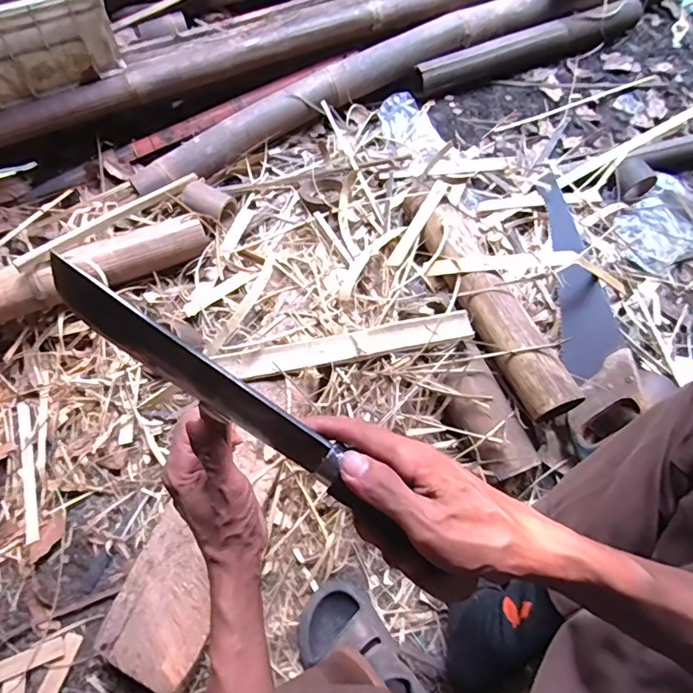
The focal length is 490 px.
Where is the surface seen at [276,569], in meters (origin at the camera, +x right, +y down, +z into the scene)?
(-0.095, 0.303, 0.669)

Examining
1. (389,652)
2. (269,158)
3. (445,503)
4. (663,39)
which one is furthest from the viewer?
(663,39)

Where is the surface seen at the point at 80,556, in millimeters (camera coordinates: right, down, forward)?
(-369, 290, 682)

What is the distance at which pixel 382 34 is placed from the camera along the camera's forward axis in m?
1.04

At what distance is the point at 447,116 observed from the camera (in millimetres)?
1043

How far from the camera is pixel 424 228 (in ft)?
2.71

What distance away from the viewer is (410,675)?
0.60 m

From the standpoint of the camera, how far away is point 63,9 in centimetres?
81.0

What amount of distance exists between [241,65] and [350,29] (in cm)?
24.0

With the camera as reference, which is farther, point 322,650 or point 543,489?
point 543,489

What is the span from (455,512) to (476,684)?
41.5 centimetres

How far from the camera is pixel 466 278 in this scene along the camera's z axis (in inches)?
30.12

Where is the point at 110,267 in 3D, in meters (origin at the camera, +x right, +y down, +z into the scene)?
(-0.379, -0.127, 0.792)

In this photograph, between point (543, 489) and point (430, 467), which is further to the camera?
point (543, 489)

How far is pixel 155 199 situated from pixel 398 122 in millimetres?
511

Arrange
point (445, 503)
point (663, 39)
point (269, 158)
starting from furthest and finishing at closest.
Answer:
point (663, 39), point (269, 158), point (445, 503)

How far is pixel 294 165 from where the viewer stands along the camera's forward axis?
978mm

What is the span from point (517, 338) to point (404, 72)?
0.69 metres

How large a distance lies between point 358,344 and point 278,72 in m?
0.70

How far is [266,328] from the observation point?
77.1cm

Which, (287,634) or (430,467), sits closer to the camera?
(430,467)

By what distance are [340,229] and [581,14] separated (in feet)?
2.52

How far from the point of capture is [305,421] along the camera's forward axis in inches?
11.95
